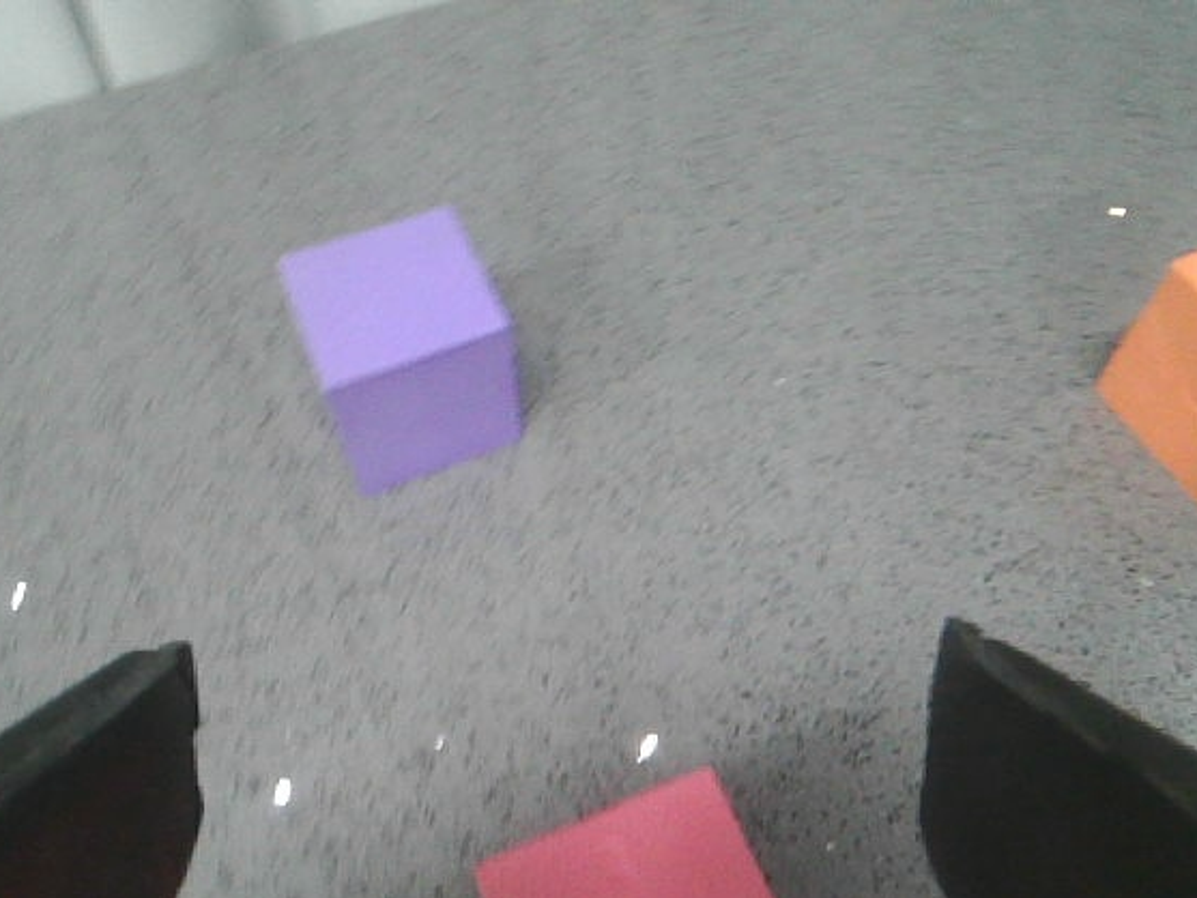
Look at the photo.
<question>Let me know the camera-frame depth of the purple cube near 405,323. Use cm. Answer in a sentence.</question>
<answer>The camera sees the purple cube near 405,323 at a depth of 33.2 cm.</answer>
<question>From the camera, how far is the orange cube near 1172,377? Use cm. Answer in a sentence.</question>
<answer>The range from the camera to the orange cube near 1172,377 is 33.8 cm.</answer>
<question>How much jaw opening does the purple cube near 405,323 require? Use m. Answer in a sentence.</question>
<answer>A gripper closing on the purple cube near 405,323 needs an opening of about 0.061 m.</answer>
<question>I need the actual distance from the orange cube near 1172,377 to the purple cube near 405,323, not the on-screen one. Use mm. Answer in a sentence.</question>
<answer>The direct distance between the orange cube near 1172,377 and the purple cube near 405,323 works out to 244 mm.</answer>
